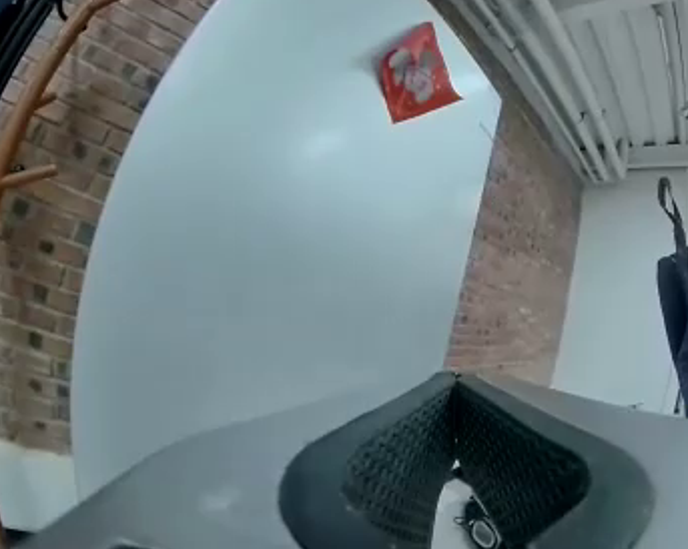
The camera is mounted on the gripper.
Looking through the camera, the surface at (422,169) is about 0.434 m away.
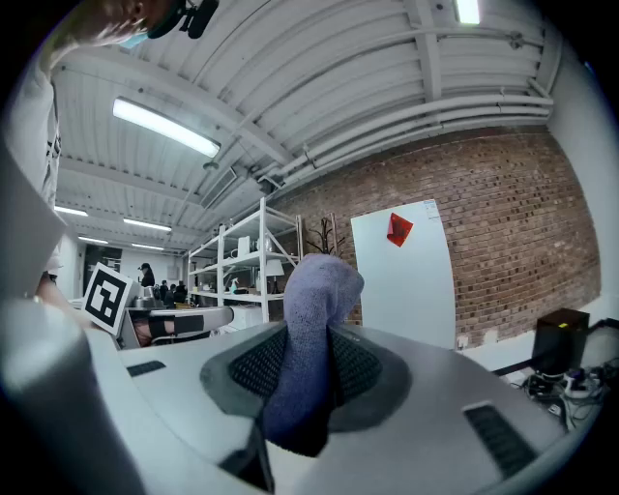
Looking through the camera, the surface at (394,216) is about 0.766 m away.
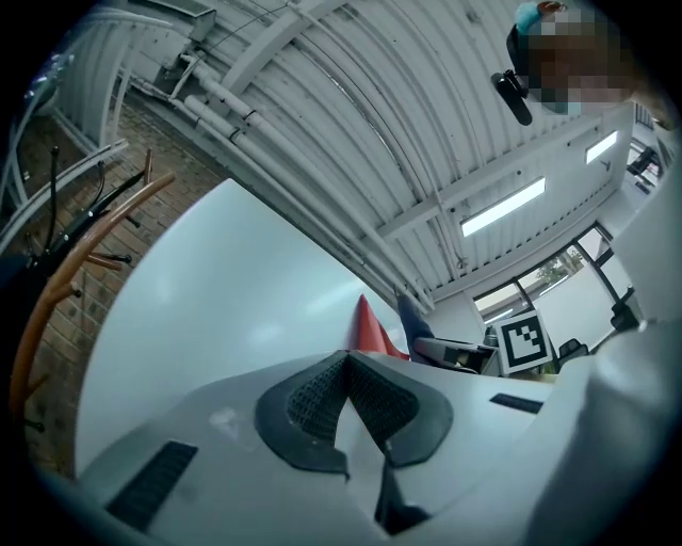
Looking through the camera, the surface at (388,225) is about 1.711 m away.
